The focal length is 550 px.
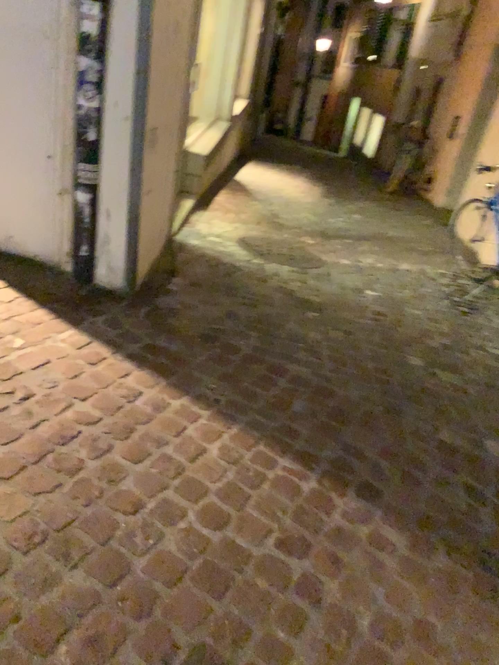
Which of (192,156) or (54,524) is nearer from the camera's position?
(54,524)

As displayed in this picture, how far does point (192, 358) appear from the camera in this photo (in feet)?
7.53

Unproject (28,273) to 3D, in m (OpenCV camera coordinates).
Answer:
(-1.05, -0.25, 2.63)

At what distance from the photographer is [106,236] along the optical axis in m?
2.56

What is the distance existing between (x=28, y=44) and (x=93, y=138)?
0.44 meters

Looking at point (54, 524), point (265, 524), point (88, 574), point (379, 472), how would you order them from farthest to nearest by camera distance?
point (379, 472)
point (265, 524)
point (54, 524)
point (88, 574)

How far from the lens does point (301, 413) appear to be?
2.11 meters

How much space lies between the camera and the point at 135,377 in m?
2.08

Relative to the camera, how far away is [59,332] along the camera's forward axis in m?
2.24

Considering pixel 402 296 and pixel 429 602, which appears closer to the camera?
pixel 429 602

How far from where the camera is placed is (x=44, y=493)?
150 centimetres

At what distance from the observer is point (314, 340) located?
274cm

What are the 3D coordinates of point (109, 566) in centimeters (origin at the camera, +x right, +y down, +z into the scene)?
(-34, 60, 136)

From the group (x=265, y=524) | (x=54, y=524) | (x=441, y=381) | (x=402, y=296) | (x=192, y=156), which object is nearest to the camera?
(x=54, y=524)

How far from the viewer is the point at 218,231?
4289 millimetres

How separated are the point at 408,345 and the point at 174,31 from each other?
74.3 inches

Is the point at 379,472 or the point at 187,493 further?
the point at 379,472

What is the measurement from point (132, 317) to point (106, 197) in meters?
0.55

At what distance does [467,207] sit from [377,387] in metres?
2.65

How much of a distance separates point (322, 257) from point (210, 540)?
306 cm

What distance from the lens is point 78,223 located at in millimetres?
2586

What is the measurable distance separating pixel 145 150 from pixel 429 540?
1.98m

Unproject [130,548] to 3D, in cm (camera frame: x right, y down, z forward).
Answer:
(-31, 58, 142)
